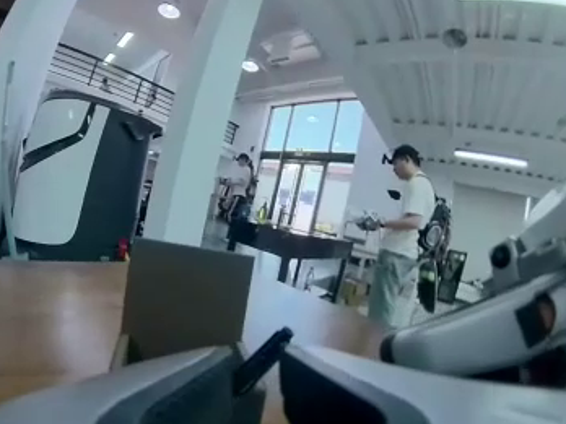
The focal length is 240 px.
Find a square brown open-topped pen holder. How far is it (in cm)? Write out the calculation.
Pixel: (186, 294)
Edges: (123, 303), (244, 322)
Size in the image = sqrt((244 - 123)^2 + (322 - 303)^2) = 122 px
Actual size: about 8.2 cm
Depth = focal length * actual size / size in the image = 240 * 8.2 / 122 = 16.1 cm
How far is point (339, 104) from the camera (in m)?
6.006
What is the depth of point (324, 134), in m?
6.233
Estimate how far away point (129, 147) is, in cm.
122.2
